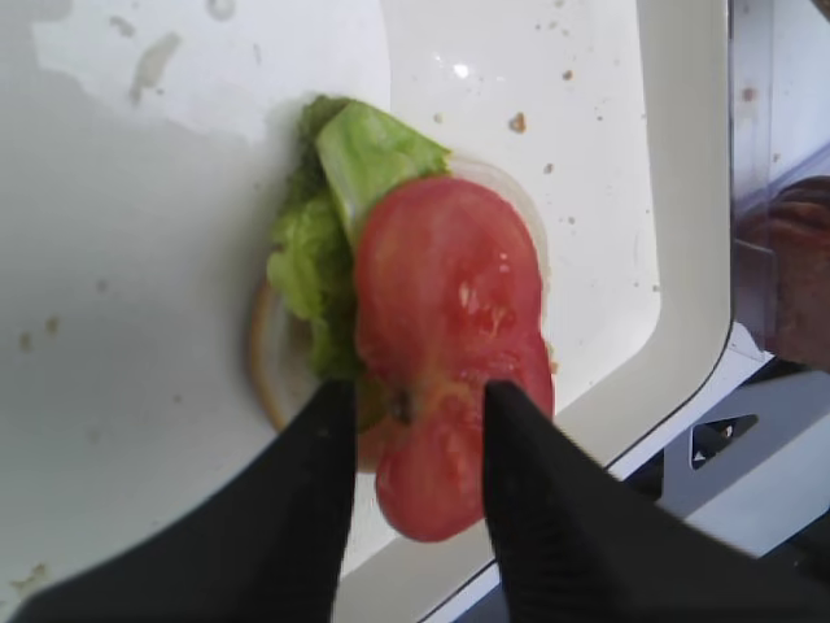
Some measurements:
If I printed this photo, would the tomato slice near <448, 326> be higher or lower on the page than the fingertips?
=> higher
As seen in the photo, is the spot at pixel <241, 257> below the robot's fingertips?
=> no
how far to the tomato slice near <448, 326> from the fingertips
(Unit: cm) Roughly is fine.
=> 2
